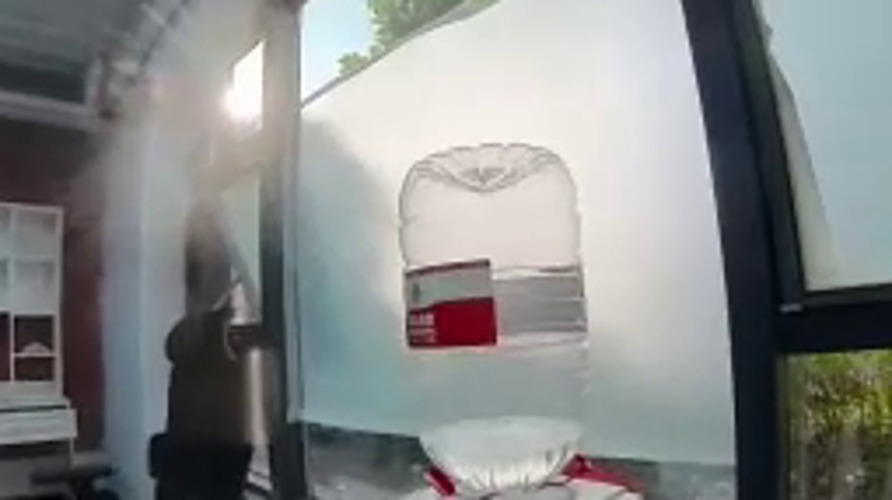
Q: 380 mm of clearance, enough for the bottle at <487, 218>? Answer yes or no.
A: Yes
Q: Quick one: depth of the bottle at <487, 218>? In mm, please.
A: Approximately 609 mm
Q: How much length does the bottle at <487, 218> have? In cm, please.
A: Approximately 41.1 cm
